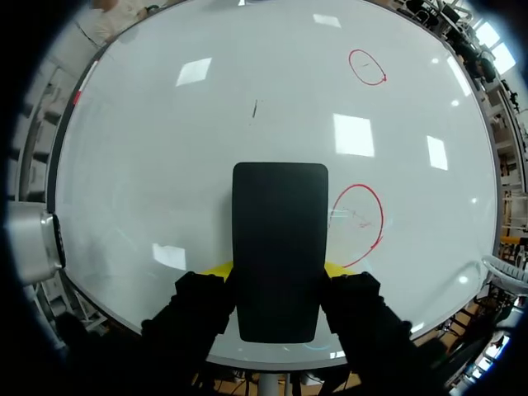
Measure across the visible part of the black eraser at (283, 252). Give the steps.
Physical size ≈ 4.7 cm
Edges: (232, 251), (325, 254)
Apparent size = sqrt((325 - 232)^2 + (254 - 251)^2) = 93 px
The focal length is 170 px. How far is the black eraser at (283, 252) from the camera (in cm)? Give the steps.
Distance = focal length * physical size / apparent size = 170 * 4.7 / 93 = 8.6 cm
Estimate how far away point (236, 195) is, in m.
0.08
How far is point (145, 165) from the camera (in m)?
0.12
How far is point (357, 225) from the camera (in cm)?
11.8
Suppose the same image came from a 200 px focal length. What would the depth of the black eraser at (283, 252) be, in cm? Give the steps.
Distance = focal length * physical size / apparent size = 200 * 4.7 / 93 = 10.1 cm
